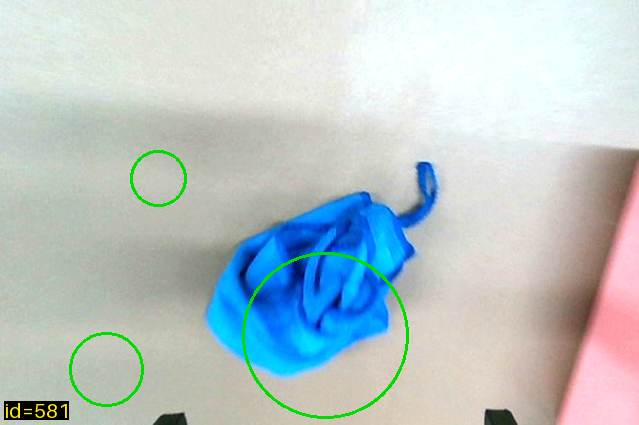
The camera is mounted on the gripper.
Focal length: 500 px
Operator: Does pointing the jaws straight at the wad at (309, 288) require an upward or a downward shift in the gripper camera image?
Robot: Head up to aim at the wad at (309, 288).
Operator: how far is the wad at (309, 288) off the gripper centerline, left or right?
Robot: 2.3 cm left, roughly.
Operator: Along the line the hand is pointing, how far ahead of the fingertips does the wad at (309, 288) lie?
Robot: I'd say 13.0 cm.
